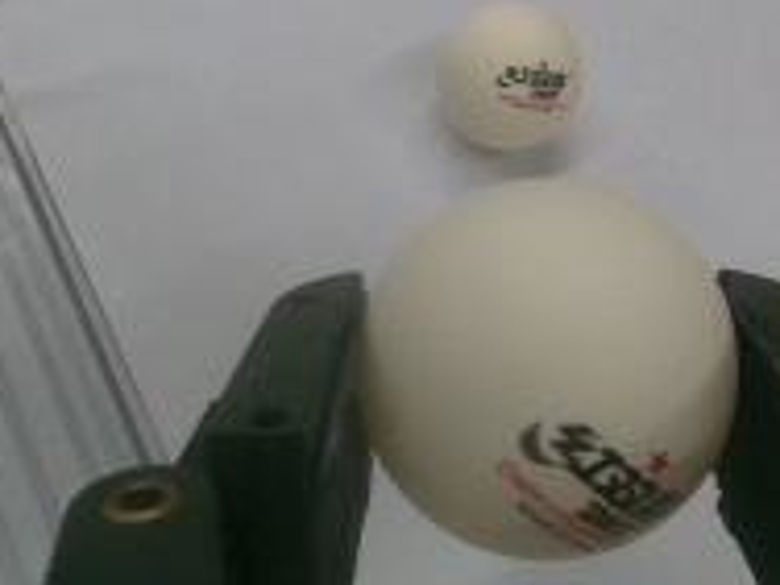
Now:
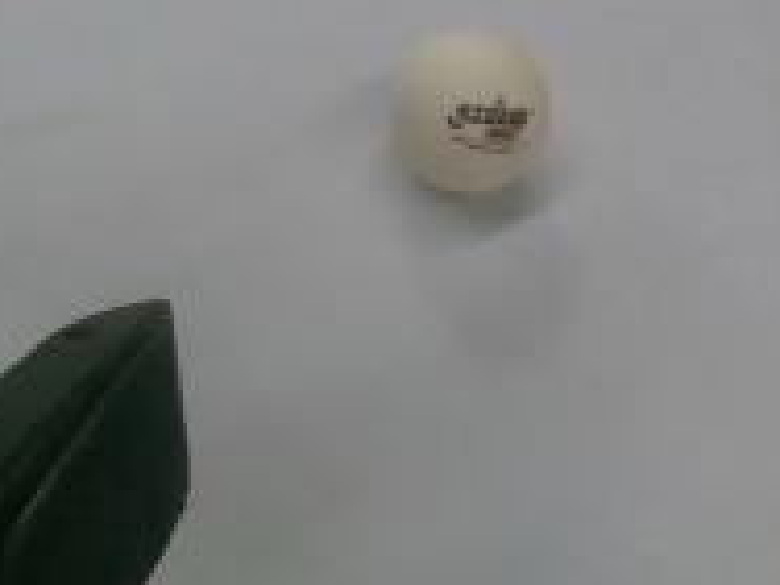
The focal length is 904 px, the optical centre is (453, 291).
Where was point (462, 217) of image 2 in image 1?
[501, 173]
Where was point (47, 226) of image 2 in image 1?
[124, 175]
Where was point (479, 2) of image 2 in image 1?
out of view
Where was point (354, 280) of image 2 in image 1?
[408, 227]
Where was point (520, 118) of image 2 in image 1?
[560, 80]
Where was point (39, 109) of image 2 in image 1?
[106, 69]
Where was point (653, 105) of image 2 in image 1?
[664, 77]
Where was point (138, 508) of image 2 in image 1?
on the gripper
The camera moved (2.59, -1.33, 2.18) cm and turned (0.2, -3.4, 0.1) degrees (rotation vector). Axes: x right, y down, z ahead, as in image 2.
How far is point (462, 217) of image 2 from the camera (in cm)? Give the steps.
In image 1: (501, 173)
Lens distortion: small
With the camera's turn undone = (501, 173) rotated by (-0.2, 3.4, -0.1) degrees = (555, 176)
Parallax in x = 555 - 462 = 93 px
Pixels from centre = 555 - 453 = 102 px
Depth = (focal length · move right - pixels from centre · move ahead) / parallax = (904 · 2.59 - 102 · 2.18) / 93 = (2341.36 - 222.36) / 93 = 2119 / 93 = 22.8 cm
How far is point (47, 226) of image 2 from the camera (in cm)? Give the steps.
In image 1: (124, 175)
Lens distortion: small
With the camera's turn undone = (124, 175) rotated by (-0.2, 3.4, -0.1) degrees = (183, 181)
Parallax in x = 183 - 47 = 136 px
Pixels from centre = 183 - 453 = -270 px
Depth = (focal length · move right - pixels from centre · move ahead) / parallax = (904 · 2.59 - (-270) · 2.18) / 136 = (2341.36 - (-588.6)) / 136 = 2929.96 / 136 = 21.5 cm
